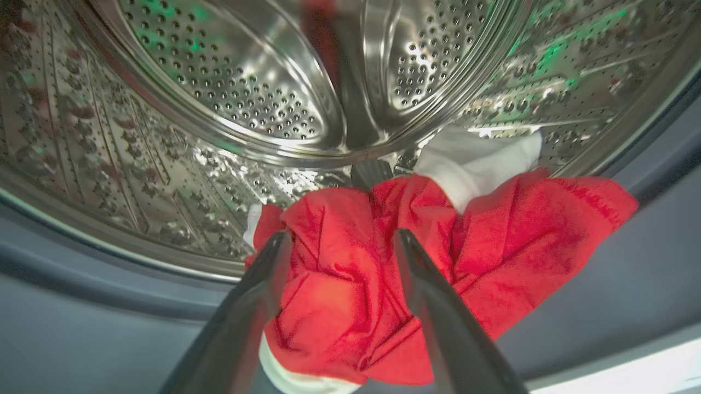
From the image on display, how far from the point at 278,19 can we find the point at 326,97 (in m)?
0.111

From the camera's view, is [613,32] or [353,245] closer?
[353,245]

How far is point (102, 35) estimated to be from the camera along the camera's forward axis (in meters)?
0.292

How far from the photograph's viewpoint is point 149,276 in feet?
0.518

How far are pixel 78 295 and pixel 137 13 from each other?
1.062 ft

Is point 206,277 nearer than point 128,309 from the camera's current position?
No

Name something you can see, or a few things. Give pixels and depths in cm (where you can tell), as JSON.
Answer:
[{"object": "clothes", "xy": [438, 241], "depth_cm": 15.1}, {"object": "grey gasket", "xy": [630, 263]}]

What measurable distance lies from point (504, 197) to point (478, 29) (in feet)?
0.992

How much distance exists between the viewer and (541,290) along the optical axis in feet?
0.410

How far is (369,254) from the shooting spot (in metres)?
0.147

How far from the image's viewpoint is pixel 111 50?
303 mm

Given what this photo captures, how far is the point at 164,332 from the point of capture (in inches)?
5.58

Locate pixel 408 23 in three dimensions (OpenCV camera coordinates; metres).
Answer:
(0.074, -0.238, 0.332)

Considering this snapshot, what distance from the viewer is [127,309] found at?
140 millimetres

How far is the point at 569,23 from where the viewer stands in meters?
0.260

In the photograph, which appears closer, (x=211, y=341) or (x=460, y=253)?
(x=211, y=341)

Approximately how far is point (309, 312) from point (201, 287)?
3.04 inches

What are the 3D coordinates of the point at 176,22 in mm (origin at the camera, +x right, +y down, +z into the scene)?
(-201, -218, 296)
